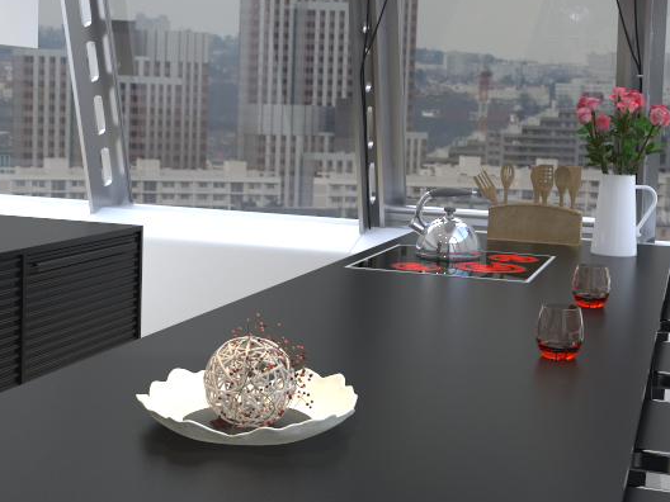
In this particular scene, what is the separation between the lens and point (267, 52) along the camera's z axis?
5778mm

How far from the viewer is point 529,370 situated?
2161mm

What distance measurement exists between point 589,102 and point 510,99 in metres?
1.58

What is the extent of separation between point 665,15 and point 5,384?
3299mm

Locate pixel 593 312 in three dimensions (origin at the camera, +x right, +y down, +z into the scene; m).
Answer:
(0.65, 0.15, 2.82)

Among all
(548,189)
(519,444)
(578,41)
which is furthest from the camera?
(578,41)

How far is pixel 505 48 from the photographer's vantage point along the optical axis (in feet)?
17.6

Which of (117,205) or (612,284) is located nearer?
(612,284)

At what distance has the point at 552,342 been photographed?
88.5 inches

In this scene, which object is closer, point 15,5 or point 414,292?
point 414,292

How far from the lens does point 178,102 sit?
605cm

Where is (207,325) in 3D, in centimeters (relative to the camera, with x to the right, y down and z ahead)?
(-28, 16, 249)

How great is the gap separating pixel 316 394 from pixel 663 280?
73.1 inches

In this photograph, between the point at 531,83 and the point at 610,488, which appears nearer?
the point at 610,488

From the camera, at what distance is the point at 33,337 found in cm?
371

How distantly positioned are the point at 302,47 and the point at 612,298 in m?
3.05

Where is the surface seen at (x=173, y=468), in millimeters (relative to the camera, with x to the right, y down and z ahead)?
(-216, 291, 1527)

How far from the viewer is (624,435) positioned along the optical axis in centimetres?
175

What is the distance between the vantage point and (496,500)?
144 cm

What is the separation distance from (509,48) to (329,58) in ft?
3.04

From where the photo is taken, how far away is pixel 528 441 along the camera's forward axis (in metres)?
1.70

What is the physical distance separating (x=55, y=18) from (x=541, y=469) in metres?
5.11

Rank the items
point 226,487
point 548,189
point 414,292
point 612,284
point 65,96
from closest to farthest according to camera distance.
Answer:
point 226,487
point 414,292
point 612,284
point 548,189
point 65,96
